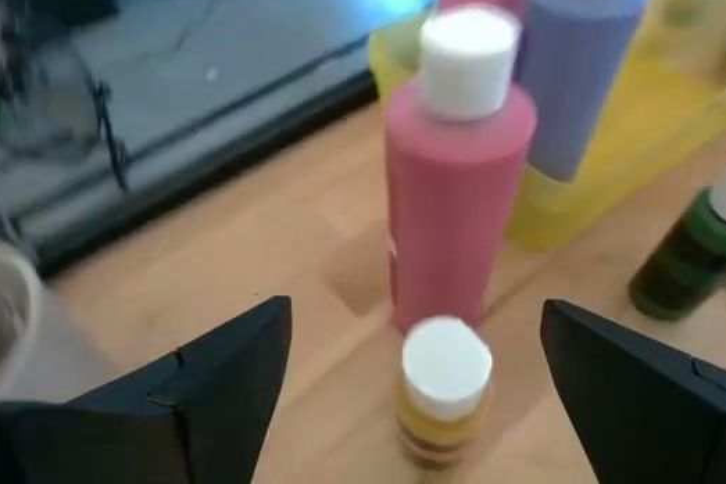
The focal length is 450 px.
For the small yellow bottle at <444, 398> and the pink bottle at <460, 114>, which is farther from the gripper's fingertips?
pink bottle
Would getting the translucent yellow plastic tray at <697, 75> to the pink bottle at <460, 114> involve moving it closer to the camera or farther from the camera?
closer
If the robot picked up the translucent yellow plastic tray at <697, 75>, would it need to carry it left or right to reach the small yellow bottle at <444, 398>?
left
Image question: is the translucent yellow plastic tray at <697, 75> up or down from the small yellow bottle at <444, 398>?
up
